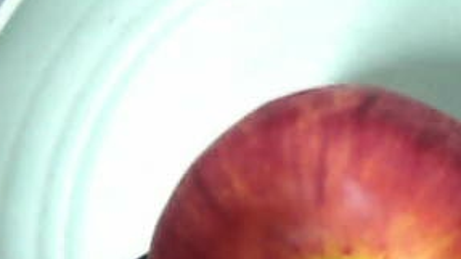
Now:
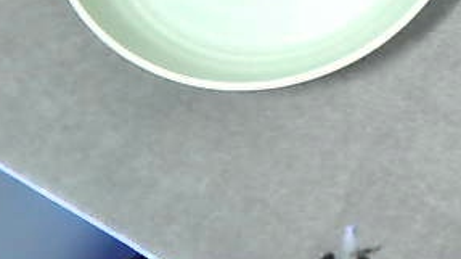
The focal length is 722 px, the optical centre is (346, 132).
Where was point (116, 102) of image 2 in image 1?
out of view
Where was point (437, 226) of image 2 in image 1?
out of view
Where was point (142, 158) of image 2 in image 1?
out of view
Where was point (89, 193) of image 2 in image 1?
out of view
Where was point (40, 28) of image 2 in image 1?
out of view
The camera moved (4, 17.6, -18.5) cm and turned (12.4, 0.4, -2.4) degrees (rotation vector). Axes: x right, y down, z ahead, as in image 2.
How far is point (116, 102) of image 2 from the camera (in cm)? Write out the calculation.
Match in image 1: out of view, so can't triangulate
Depth ≈ 34.0 cm
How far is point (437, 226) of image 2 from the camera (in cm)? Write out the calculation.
Match in image 1: out of view, so can't triangulate
Depth ≈ 30.9 cm
